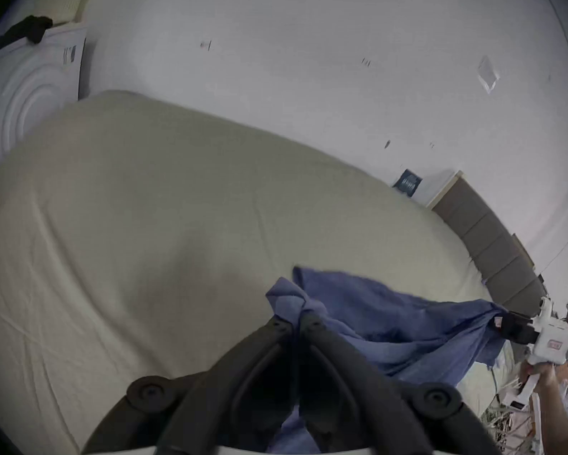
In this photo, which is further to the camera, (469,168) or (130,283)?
(469,168)

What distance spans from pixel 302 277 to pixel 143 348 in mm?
264

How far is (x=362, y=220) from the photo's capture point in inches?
22.87

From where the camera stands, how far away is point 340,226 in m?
0.509

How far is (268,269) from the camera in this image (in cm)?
33.1

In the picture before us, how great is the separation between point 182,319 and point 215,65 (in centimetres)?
88.6

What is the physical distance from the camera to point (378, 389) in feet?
0.151

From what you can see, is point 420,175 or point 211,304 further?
point 420,175

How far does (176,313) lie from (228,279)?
93 mm

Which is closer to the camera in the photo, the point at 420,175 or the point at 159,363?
the point at 159,363

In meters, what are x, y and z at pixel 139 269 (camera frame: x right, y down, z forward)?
(-0.203, 0.058, 0.236)

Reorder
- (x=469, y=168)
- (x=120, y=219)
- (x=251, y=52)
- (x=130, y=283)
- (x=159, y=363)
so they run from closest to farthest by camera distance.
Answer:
(x=159, y=363)
(x=130, y=283)
(x=120, y=219)
(x=251, y=52)
(x=469, y=168)

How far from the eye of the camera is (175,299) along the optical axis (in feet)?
0.773

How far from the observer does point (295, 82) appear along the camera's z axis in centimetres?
70.7

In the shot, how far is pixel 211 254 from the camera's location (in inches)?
12.04

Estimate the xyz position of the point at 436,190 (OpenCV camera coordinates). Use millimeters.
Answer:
(1047, -262, 1124)

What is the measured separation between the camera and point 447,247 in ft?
2.539

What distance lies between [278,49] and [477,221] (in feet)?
4.333

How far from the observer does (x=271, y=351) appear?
0.074 metres

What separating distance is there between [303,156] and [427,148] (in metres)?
0.795

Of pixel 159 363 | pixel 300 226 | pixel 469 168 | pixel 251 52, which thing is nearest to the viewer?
pixel 159 363

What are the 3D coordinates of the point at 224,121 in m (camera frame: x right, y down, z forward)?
(-0.240, -0.417, 0.713)

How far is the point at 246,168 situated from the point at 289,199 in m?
0.146
